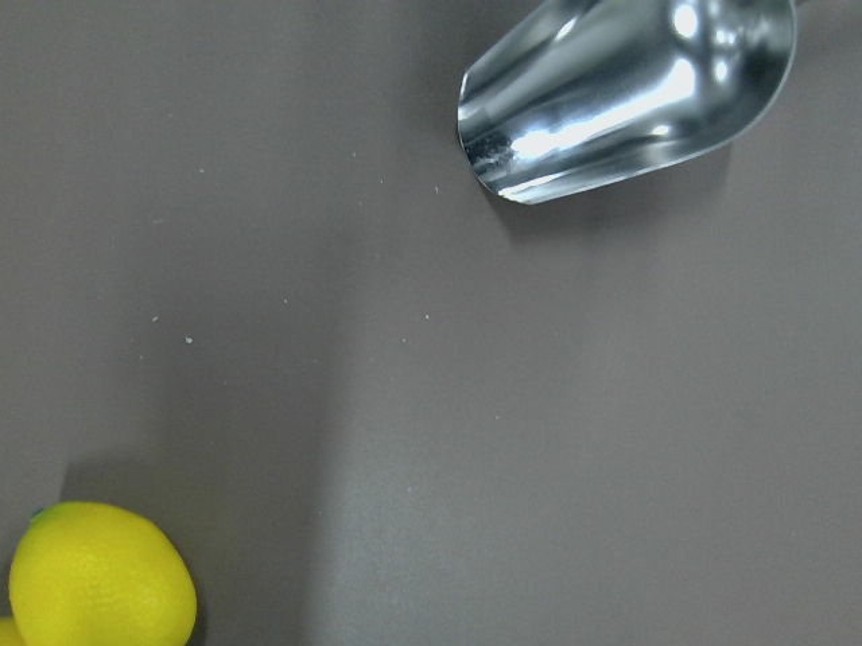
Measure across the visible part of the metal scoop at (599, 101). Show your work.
Real size ≈ 13.9 cm
Opposite edges: (459, 101), (772, 101)
Apparent size = 772 - 459 = 313 px
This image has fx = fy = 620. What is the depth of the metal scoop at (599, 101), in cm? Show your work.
Distance = focal length * real size / apparent size = 620 * 13.9 / 313 = 27.5 cm
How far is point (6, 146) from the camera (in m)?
0.306
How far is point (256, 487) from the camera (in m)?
0.318
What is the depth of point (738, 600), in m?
0.328
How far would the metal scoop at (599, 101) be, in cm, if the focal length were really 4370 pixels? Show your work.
Distance = focal length * real size / apparent size = 4370 * 13.9 / 313 = 194.1 cm
